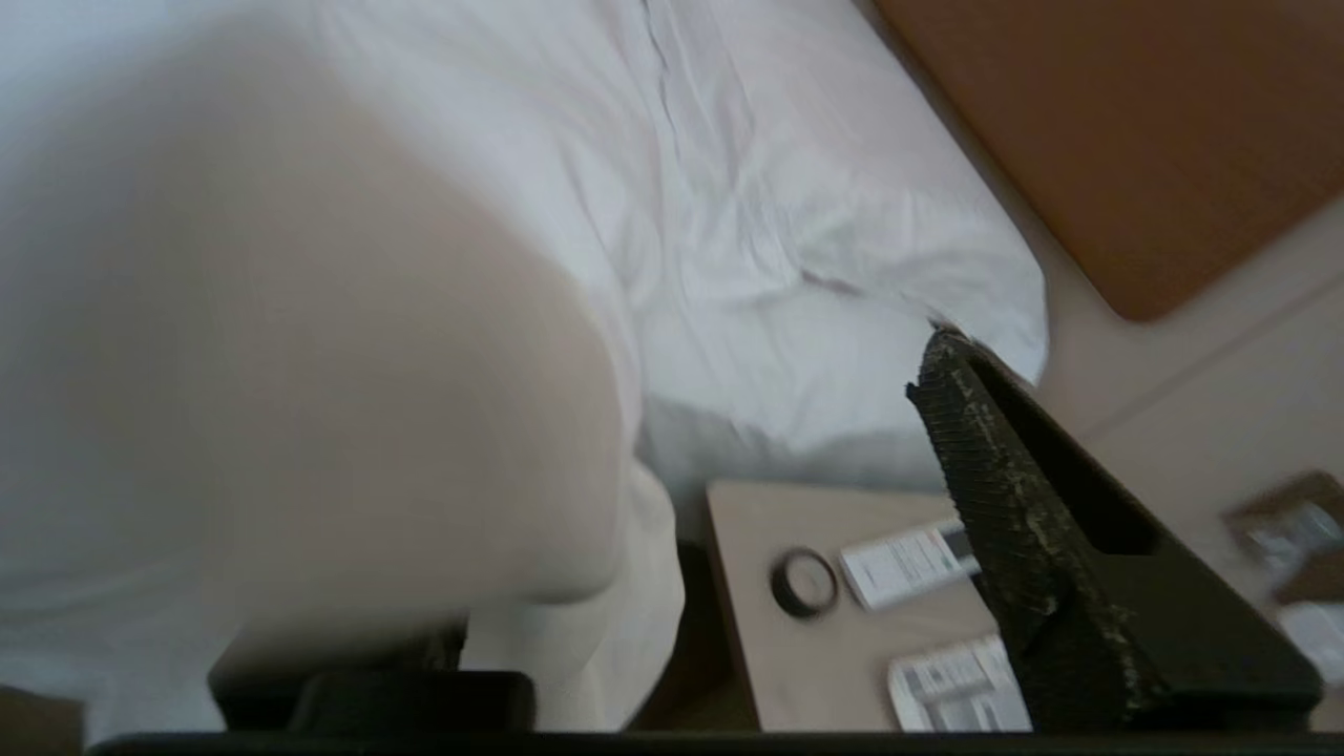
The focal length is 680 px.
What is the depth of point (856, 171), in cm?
67.1
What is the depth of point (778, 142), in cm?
66.3
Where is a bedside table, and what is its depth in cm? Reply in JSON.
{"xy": [840, 651], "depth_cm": 53.4}
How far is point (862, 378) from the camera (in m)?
0.667
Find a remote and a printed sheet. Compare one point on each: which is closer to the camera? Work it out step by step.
Remote: at (909, 561), depth ≈ 60.8 cm
Printed sheet: at (950, 688), depth ≈ 53.5 cm
Compare the depths: 53.5 < 60.8
Closer: printed sheet
